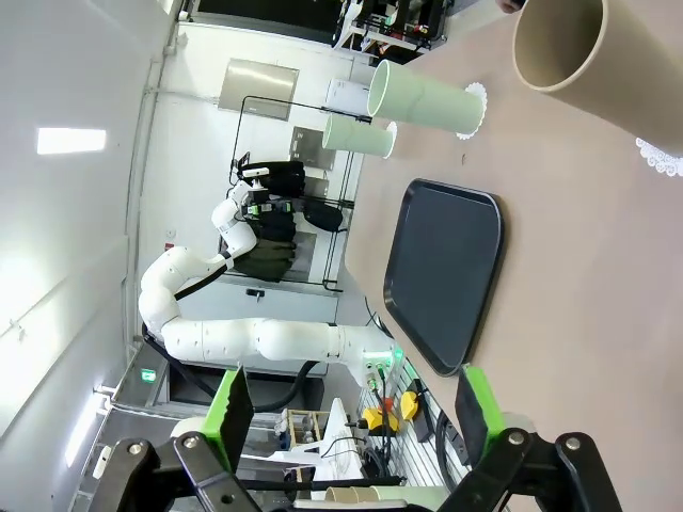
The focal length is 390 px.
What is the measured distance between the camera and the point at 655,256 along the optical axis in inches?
9.52

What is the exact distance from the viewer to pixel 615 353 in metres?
0.27

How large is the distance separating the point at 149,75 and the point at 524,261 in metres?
4.22

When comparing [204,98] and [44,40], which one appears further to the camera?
[204,98]

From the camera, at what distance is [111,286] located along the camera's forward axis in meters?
3.50

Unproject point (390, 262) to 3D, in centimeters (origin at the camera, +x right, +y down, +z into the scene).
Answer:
(9.5, -1.4, 78.9)

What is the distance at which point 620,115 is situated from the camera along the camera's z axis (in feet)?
0.60

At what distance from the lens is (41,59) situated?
1.50 meters

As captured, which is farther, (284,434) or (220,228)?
(284,434)

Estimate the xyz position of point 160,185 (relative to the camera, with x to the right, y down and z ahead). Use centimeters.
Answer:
(-209.6, -97.1, 404.9)

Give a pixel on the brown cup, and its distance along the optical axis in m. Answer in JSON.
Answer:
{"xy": [567, 49], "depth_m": 0.210}

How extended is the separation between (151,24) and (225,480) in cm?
413.1

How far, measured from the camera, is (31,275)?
195.8 centimetres

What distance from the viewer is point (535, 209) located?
1.322ft

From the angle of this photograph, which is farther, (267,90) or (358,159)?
(358,159)

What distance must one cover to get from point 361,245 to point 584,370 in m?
0.79

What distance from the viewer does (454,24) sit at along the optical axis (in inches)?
95.01

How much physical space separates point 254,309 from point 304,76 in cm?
276.9
